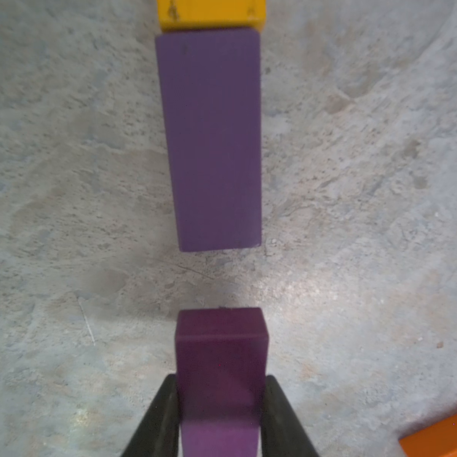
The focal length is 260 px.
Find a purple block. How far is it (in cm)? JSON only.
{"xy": [207, 61], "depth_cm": 7.1}
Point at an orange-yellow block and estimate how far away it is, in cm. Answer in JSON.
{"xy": [182, 15], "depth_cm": 6.7}
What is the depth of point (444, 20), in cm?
8.2
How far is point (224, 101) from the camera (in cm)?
7.4
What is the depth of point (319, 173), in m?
0.096
